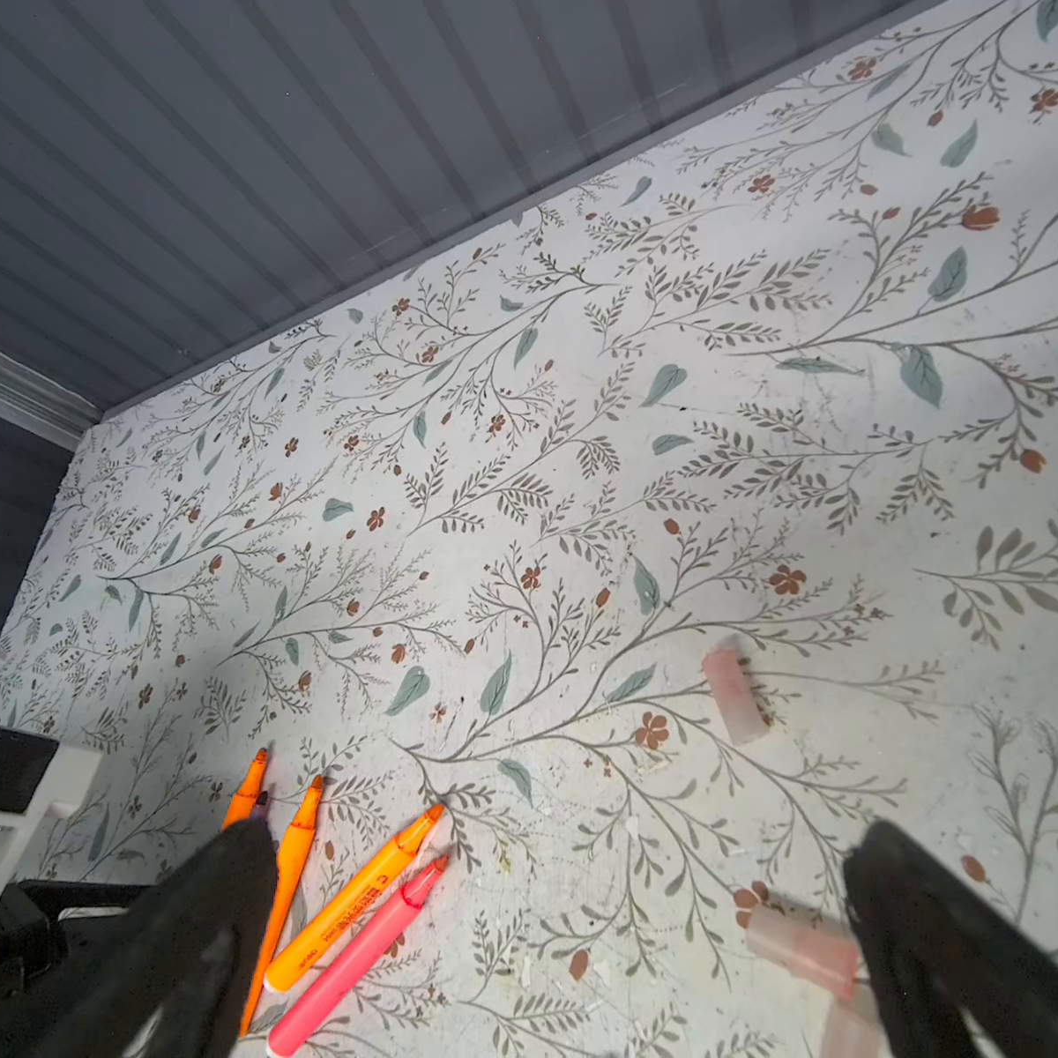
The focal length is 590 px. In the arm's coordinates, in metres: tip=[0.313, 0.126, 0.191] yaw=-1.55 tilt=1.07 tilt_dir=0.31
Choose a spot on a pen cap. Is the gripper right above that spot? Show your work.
Pen cap: at (820, 957)
Going straight down, the gripper lands at: (763, 873)
Gap right in the picture: about 0.015 m
Gap up in the picture: about -0.025 m
Picture right, in the arm's axes = (cos(yaw), sin(yaw)) = (cos(-1.55), sin(-1.55)) = (0.021, -1.000)
Picture up, in the arm's axes = (-sin(yaw), cos(yaw)) = (1.000, 0.021)
Move = gap right * picture right + gap up * picture up = 0.015 * (0.021, -1.000) + (-0.025) * (1.000, 0.021) = (-0.025, -0.016) m
Goal = tip + move = (0.313, 0.126) + (-0.025, -0.016) = (0.288, 0.110) m
Length of the move = sqrt((-0.025)^2 + (-0.016)^2) = 0.030 m
Lined up (within 0.02 m)? 0.030 >= 0.02, so no
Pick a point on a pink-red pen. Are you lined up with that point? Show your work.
Pink-red pen: at (397, 912)
Going straight down, the gripper lands at: (763, 873)
Gap right in the picture: about -0.171 m
Gap up in the picture: about -0.013 m
Picture right, in the arm's axes = (cos(yaw), sin(yaw)) = (cos(-1.55), sin(-1.55)) = (0.021, -1.000)
Picture up, in the arm's axes = (-sin(yaw), cos(yaw)) = (1.000, 0.021)
Move = gap right * picture right + gap up * picture up = -0.171 * (0.021, -1.000) + (-0.013) * (1.000, 0.021) = (-0.017, 0.171) m
Goal = tip + move = (0.313, 0.126) + (-0.017, 0.171) = (0.296, 0.297) m
Length of the move = sqrt((-0.017)^2 + 0.171^2) = 0.172 m
Lined up (within 0.02 m)? 0.172 >= 0.02, so no
